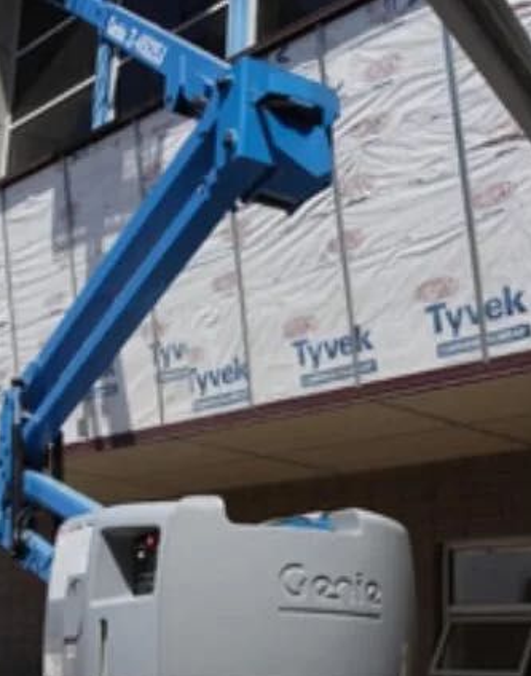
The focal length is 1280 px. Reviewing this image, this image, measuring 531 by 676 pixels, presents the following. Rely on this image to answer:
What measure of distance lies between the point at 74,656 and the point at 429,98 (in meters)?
5.43

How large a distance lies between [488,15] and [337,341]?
281 inches

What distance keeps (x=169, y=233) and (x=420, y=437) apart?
412 cm

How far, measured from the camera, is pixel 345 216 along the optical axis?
10.9 m

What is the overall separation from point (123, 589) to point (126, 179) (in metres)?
7.00

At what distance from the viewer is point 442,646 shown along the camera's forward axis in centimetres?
1247

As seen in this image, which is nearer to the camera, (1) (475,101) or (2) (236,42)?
(1) (475,101)

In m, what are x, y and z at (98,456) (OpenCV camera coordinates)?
(-1.79, 1.27, 13.66)

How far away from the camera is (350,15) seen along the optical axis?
10932 millimetres

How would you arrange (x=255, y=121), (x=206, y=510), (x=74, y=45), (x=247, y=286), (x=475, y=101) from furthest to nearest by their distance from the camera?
(x=74, y=45) > (x=247, y=286) > (x=475, y=101) > (x=255, y=121) > (x=206, y=510)

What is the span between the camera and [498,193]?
31.9 ft

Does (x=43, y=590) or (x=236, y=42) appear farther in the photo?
(x=43, y=590)

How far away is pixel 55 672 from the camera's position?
726cm

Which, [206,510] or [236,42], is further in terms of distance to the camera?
[236,42]

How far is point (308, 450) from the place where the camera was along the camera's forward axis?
12.8m

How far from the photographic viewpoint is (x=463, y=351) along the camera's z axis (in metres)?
9.90

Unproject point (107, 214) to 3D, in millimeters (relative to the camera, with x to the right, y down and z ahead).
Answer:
(-1647, -1289, 13325)

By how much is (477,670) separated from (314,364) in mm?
3518

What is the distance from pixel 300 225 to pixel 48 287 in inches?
152

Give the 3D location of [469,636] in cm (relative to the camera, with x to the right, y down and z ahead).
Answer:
(198, 290, 1248)

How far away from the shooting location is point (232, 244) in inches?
469

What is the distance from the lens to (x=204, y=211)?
27.9 feet

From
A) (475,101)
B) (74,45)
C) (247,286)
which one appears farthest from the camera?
(74,45)
